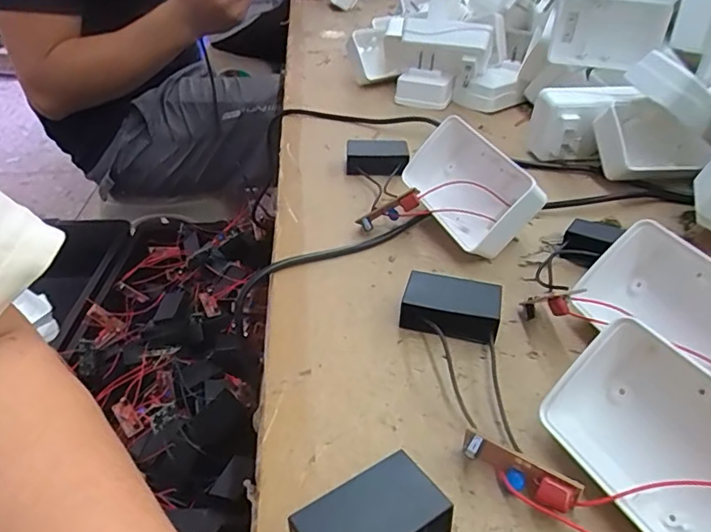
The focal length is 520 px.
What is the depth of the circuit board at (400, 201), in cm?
34.1
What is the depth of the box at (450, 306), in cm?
27.2
